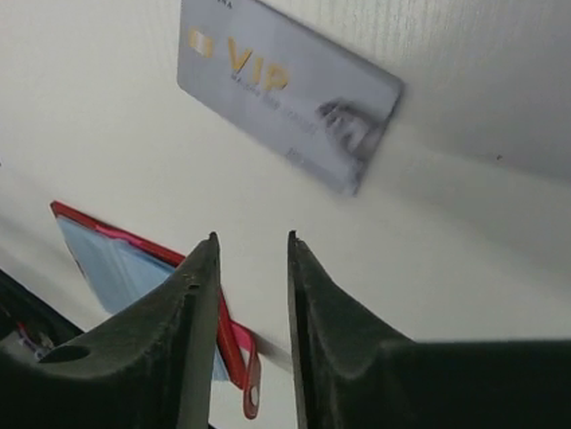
Q1. At what distance from the camera does the spot at pixel (497, 18) appear (mm)? Number only.
A1. 125

Q2. Distance from camera: which is greater, the spot at pixel (200, 226) or the spot at pixel (512, 293)?
A2. spot at pixel (200, 226)

Q3. Which is the closer of the two, the spot at pixel (280, 168) or the spot at pixel (264, 46)?
A3. spot at pixel (264, 46)

Q4. Quick sanity check: the spot at pixel (255, 144) more than 95 millimeters out from the camera?
A4. Yes

Q5. Give the depth of the spot at pixel (382, 20) relative to the camera. Answer in mm. Number only.
A5. 143

